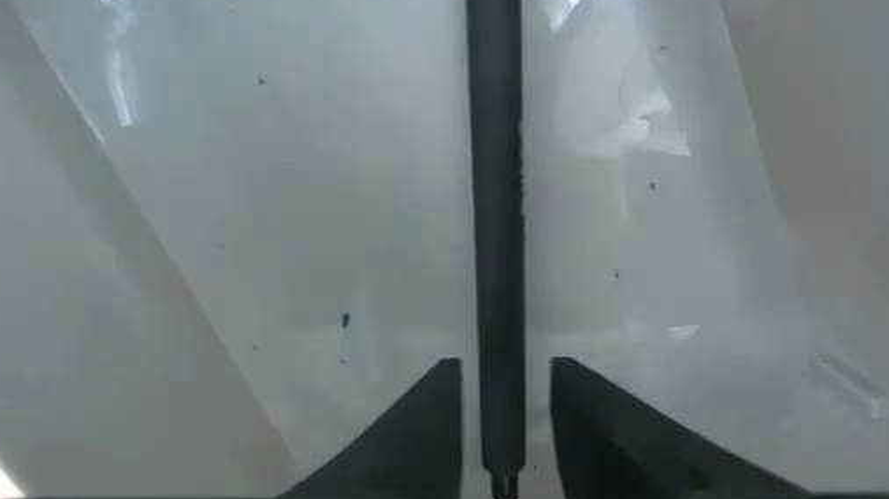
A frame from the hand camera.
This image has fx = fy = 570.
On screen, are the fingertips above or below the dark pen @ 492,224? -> below
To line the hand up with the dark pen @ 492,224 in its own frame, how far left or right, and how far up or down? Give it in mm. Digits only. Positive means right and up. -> [-3, 26]
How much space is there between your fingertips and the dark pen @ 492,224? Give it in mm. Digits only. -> 29
